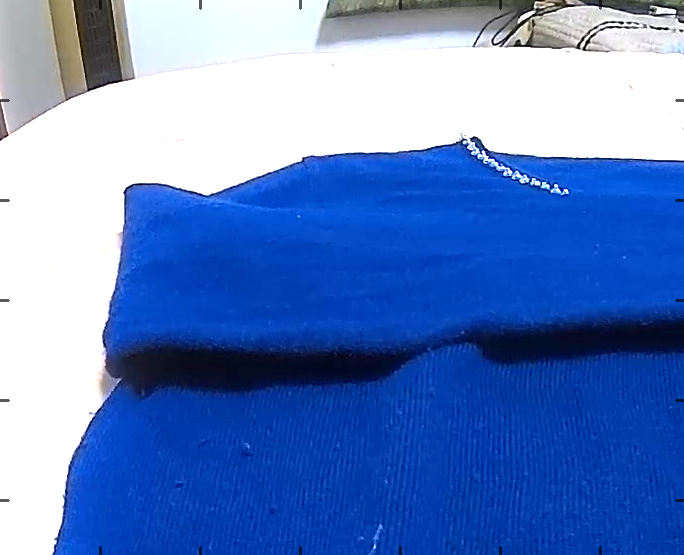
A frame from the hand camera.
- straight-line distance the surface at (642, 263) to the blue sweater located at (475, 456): 4 inches.
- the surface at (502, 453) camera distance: 7 inches.
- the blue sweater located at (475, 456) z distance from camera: 6 inches.
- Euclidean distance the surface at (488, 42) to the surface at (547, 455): 56 inches.
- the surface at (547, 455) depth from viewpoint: 6 inches.
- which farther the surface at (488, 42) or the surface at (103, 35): The surface at (488, 42).
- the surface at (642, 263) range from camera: 9 inches.
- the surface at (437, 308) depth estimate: 9 inches.
